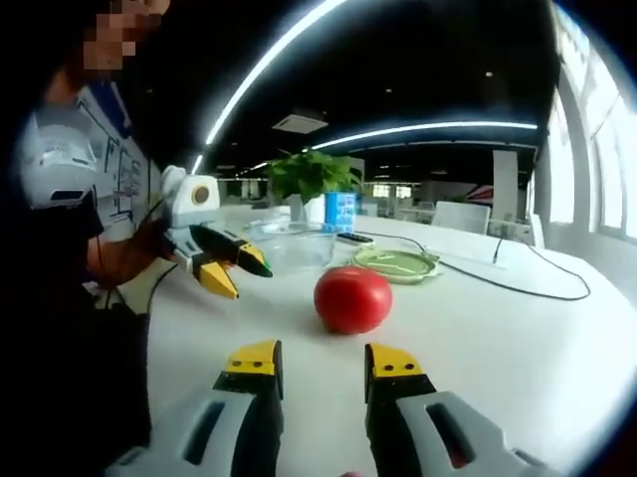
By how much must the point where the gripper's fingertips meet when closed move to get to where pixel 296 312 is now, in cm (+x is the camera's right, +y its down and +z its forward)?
(-4.5, 1.6, 8.5)

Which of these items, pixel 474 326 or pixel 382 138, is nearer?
pixel 474 326

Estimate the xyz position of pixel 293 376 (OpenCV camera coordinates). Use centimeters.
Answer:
(-2.5, 9.2, 12.5)

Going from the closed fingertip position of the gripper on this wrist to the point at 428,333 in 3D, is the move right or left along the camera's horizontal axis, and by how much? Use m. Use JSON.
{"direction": "right", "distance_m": 0.084}

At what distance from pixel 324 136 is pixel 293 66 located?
9.199 feet

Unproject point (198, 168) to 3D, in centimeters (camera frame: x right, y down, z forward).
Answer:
(-384.5, -226.5, 508.4)

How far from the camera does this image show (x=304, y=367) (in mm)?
134

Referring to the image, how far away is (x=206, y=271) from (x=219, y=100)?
161.19 inches

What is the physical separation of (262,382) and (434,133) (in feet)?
17.268

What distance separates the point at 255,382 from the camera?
63 millimetres

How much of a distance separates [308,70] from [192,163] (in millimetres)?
4731

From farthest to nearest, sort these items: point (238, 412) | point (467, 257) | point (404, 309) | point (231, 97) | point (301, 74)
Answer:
point (231, 97), point (301, 74), point (467, 257), point (404, 309), point (238, 412)

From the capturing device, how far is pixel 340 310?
0.533ft

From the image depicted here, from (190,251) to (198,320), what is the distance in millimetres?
78

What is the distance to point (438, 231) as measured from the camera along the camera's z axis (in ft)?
2.904

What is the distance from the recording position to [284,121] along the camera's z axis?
12.222 ft

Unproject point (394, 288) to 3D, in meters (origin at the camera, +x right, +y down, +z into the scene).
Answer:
(0.093, 0.062, 0.281)

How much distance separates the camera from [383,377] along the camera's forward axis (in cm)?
7.2

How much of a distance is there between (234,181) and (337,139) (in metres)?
3.003

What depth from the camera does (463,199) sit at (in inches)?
185.22

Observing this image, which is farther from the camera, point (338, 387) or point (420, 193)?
point (420, 193)

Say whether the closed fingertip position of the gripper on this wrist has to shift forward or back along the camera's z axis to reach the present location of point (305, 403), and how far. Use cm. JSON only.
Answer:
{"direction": "back", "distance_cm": 2.7}

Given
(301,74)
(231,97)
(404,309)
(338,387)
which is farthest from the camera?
(231,97)

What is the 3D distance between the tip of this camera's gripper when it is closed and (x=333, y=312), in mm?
38

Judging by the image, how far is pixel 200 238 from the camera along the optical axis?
0.258 metres

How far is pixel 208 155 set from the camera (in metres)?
5.102

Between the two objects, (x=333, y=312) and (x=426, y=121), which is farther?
(x=426, y=121)
